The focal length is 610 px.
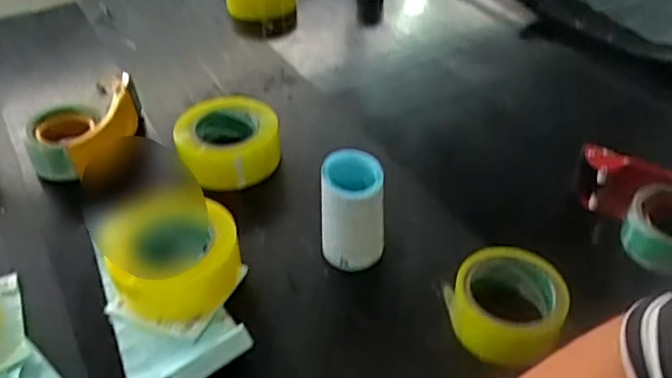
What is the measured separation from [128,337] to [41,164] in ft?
0.966

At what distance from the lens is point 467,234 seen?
0.710m

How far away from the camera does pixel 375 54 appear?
3.891 feet

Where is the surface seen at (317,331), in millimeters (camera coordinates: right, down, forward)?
(-18, 137, 588)

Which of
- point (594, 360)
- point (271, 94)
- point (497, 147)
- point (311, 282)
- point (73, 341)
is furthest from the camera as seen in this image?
point (497, 147)

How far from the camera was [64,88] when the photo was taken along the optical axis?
92.8 centimetres

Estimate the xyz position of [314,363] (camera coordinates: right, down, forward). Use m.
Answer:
(-0.019, 0.161, 0.564)

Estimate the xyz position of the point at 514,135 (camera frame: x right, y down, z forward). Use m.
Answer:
(0.304, -0.091, 1.041)

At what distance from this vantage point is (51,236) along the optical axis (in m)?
0.687

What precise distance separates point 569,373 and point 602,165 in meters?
0.395

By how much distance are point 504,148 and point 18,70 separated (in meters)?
0.819

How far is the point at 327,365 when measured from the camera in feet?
1.848

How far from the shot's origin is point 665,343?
1.002 feet

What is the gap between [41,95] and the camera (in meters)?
0.945

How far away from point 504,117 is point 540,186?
0.505 ft

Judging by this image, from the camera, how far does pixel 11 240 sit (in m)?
0.668

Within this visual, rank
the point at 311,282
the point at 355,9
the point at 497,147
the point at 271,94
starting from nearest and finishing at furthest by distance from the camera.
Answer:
the point at 311,282
the point at 271,94
the point at 497,147
the point at 355,9

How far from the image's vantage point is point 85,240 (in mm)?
688

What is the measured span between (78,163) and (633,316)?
634mm

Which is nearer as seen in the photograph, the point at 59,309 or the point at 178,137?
the point at 59,309

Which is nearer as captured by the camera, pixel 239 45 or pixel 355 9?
pixel 239 45

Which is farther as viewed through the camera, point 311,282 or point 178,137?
point 178,137

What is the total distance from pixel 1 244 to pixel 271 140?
1.079 feet
